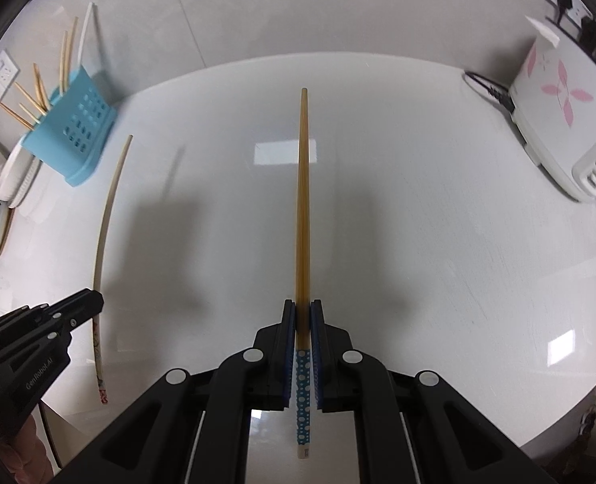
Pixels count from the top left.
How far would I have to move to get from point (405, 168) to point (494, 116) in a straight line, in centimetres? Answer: ~22.0 cm
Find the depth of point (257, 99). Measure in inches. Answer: ~10.6 in
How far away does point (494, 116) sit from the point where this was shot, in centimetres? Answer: ~24.2 cm
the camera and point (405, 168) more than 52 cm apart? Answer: no
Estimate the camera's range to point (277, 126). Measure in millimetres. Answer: ~249 mm
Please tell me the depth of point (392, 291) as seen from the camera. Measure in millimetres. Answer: ~184 mm
